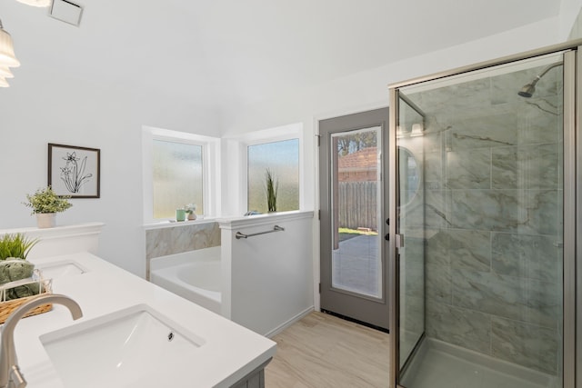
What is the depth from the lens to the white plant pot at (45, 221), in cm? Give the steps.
Edge pixels: (36, 220), (56, 220)
Real size across the line of sight ≈ 12.1 cm
Size in pixels = 56 - 36 = 20 px
Focal length ≈ 280 px
Depth = focal length · real size / size in pixels = 280 · 12.1 / 20 = 169.4 cm
